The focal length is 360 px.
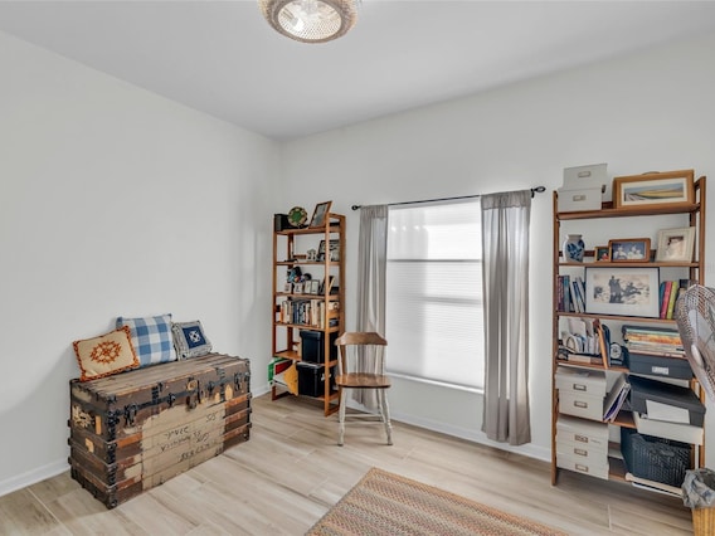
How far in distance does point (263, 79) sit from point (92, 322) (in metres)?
2.25

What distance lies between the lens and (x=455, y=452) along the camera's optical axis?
9.30 ft

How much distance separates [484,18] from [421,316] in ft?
7.41

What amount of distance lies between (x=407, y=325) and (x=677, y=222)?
6.77 ft

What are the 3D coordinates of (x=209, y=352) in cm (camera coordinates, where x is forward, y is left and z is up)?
(318, 132, -76)

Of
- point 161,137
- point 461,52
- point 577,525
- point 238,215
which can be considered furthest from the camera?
point 238,215

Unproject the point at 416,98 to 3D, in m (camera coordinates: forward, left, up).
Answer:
(3.12, -0.50, 1.45)

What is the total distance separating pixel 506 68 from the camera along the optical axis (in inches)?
104

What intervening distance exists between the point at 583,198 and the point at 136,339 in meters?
3.31

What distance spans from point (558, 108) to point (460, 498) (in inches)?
110

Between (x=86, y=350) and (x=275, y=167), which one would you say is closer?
(x=86, y=350)

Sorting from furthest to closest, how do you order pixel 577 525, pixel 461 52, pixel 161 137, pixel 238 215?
pixel 238 215 → pixel 161 137 → pixel 461 52 → pixel 577 525

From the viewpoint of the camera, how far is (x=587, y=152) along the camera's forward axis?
2.63 meters

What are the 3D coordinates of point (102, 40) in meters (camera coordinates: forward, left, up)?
(2.30, 1.66, 1.47)

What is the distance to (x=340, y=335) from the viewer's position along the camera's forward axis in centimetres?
375

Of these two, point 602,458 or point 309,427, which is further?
point 309,427

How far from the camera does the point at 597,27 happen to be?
2.20m

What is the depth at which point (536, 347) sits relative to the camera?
2.80m

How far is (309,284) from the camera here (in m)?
3.79

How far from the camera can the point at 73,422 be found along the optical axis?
94.3 inches

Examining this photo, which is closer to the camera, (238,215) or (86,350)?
(86,350)

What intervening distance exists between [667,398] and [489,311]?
3.77 ft

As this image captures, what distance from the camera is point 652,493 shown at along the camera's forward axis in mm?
2346
